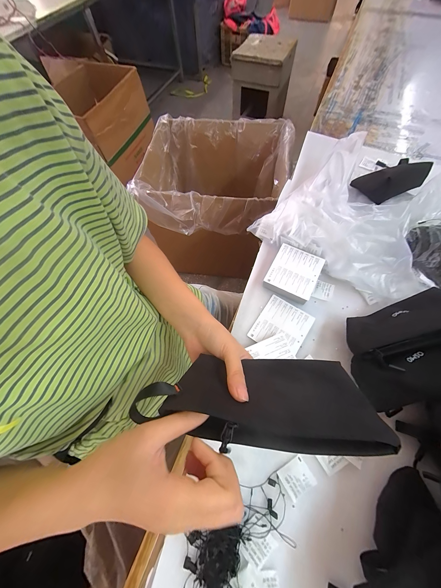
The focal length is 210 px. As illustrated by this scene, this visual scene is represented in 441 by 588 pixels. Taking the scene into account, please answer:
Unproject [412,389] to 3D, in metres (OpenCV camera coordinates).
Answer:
(0.269, 0.134, 0.289)

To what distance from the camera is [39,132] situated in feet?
0.525

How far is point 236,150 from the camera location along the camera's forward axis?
3.386ft

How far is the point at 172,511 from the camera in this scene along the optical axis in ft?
0.449

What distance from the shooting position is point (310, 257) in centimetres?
41.4

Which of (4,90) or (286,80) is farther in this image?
(286,80)

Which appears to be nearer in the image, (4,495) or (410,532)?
(4,495)

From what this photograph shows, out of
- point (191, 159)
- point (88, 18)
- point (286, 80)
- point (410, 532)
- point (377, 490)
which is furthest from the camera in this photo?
point (286, 80)

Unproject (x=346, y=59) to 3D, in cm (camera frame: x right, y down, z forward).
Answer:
(49.9, -93.1, 82.0)

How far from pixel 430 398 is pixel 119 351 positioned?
1.381ft

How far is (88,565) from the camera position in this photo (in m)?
0.375

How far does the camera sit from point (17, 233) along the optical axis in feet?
0.501

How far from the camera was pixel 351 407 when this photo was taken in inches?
7.08

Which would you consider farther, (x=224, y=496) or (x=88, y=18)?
(x=88, y=18)

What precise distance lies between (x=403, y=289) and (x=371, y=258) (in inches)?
3.15

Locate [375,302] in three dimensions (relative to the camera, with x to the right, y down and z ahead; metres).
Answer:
(0.297, 0.015, 0.396)

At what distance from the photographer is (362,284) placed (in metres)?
0.374

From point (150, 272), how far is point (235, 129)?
3.295ft

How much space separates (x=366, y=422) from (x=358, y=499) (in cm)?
22.0

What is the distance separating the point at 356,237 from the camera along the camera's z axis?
1.130 ft

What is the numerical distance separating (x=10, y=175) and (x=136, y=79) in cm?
163.0

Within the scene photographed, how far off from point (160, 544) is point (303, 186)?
692 millimetres

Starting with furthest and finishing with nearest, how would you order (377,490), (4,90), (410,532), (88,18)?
(88,18)
(377,490)
(410,532)
(4,90)
